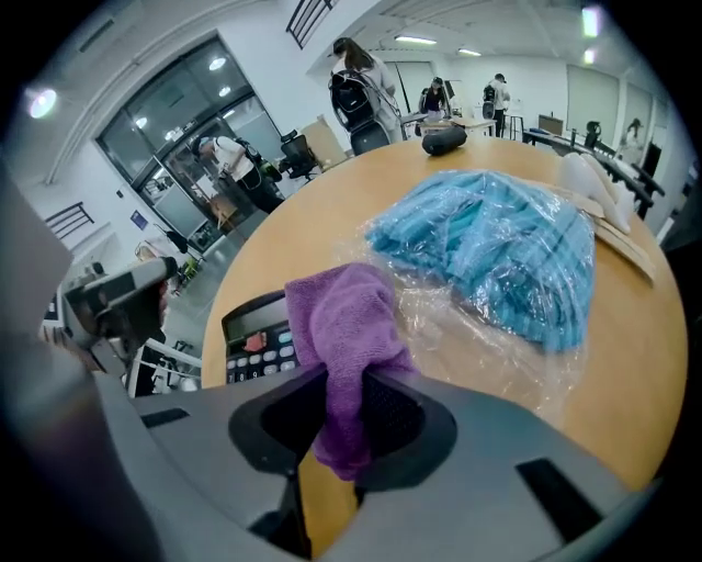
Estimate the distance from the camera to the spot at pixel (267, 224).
0.465 m

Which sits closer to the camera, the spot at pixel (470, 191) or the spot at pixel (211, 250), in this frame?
the spot at pixel (470, 191)

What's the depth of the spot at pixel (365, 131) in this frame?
0.929 m

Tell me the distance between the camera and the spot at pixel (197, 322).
1.796 m

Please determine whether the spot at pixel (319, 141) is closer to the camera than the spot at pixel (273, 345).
no

